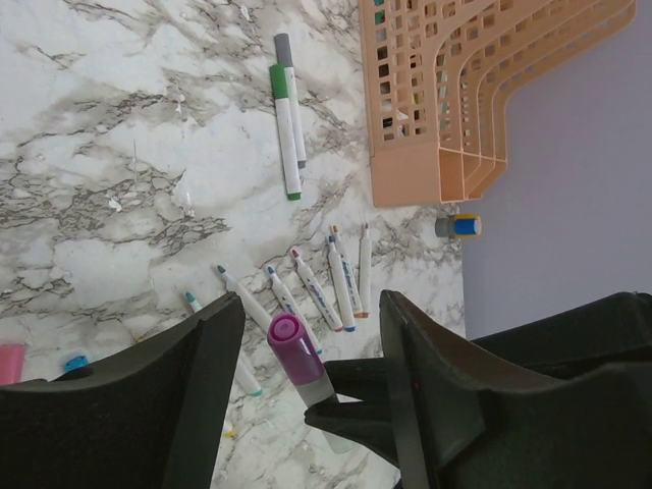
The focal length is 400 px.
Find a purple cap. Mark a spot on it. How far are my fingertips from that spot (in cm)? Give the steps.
Where the fingertips would meet: pixel (310, 299), depth: about 14.9 cm
Purple cap: pixel (288, 338), depth: about 12.4 cm
Ahead = object depth - fingertip depth = 12.4 - 14.9 = -2.5 cm
Right of the fingertips: about -0.5 cm
Down from the fingertips: about 0.9 cm
Total distance = sqrt(ahead^2 + right^2 + down^2) = sqrt((-2.5)^2 + (-0.5)^2 + 0.9^2) = 2.7 cm
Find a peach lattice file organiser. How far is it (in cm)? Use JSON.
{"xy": [424, 140], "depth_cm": 45.5}
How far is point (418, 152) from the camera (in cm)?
46.2
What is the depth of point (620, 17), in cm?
57.5
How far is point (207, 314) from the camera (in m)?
0.115
